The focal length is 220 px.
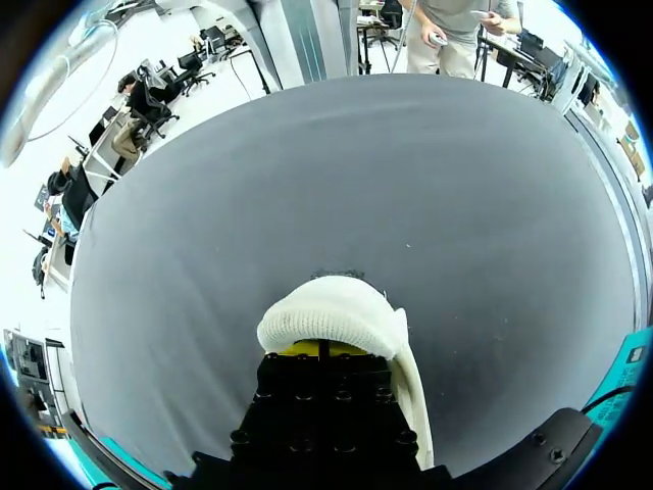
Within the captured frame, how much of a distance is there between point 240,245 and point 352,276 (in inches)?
4.57

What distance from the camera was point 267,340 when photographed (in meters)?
0.086

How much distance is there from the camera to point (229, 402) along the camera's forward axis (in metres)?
0.152

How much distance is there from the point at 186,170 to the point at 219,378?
300 mm

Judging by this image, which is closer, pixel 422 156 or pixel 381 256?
pixel 381 256

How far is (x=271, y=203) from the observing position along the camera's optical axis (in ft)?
0.719

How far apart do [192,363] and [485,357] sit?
28.1 cm

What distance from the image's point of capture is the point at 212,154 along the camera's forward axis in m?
0.275

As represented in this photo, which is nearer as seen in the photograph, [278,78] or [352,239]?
[352,239]

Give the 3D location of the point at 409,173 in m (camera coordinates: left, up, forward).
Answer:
(-0.090, 0.082, 0.207)

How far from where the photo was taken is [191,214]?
23.8 centimetres

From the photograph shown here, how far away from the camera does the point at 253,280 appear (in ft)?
0.629

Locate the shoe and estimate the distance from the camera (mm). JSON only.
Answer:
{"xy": [332, 317], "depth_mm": 80}

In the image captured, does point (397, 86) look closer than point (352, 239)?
No

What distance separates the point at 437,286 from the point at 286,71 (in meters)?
0.712

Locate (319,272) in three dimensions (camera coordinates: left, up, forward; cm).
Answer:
(0.4, -1.9, 18.5)

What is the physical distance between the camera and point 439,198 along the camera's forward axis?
0.191 m

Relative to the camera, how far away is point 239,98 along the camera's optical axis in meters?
1.742
